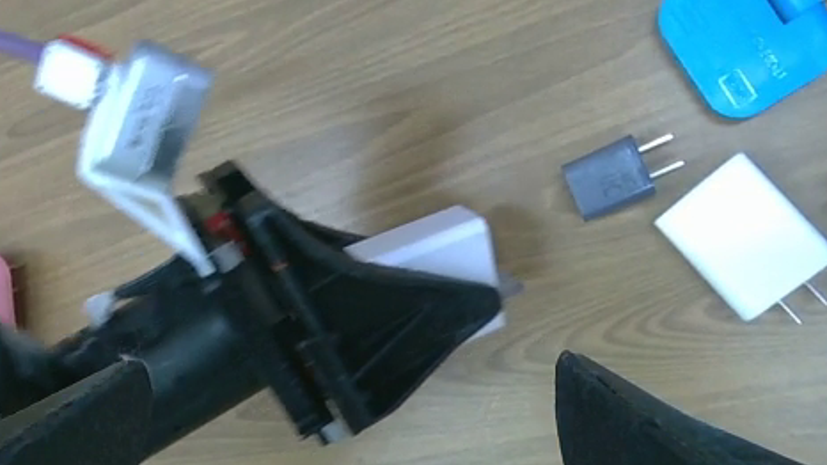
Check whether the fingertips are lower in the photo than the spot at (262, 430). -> No
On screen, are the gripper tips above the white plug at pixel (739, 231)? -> No
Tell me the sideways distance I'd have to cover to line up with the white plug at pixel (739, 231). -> Right: 15.9 cm
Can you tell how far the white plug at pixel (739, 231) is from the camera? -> 29.2 cm
